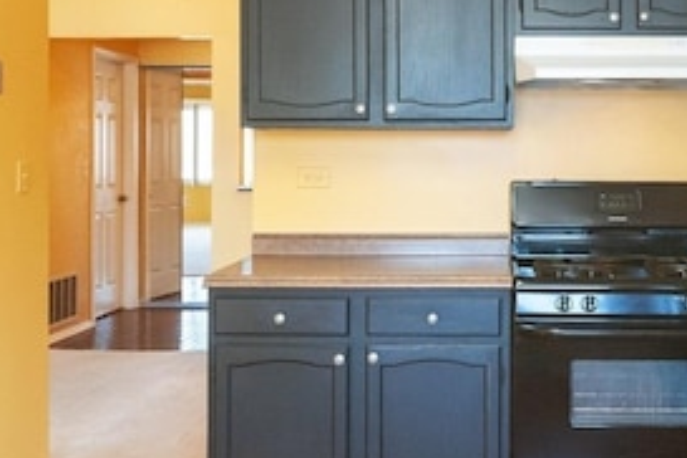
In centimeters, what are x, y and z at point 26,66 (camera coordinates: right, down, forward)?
(-116, -61, 334)

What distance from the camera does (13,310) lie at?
3.37 m

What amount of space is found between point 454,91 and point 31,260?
5.75 feet

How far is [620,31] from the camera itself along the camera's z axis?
2.73 meters

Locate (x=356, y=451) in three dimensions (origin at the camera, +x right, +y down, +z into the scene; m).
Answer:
(0.05, 0.68, 2.70)

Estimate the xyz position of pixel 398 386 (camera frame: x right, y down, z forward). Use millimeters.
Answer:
(183, 481, 2662)

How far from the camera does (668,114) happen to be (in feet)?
9.83

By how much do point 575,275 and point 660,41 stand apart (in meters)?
0.86

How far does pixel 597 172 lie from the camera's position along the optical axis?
305 cm

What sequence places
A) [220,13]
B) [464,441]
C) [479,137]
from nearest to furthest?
1. [464,441]
2. [479,137]
3. [220,13]

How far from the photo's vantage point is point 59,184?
638 cm

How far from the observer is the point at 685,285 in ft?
8.04

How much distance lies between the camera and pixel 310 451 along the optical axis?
2.73 m

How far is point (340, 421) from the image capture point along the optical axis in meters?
2.70

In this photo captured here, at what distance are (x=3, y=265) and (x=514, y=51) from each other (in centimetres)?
197

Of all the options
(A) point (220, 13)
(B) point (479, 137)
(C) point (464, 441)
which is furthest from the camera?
(A) point (220, 13)

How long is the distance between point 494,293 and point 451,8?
98 cm

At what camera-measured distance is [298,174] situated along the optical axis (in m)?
3.24

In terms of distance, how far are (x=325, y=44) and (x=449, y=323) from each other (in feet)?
3.42

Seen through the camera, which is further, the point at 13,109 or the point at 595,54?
the point at 13,109

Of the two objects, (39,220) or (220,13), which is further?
(220,13)

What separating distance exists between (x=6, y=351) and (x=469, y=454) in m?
1.75

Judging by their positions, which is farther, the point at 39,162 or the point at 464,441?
the point at 39,162
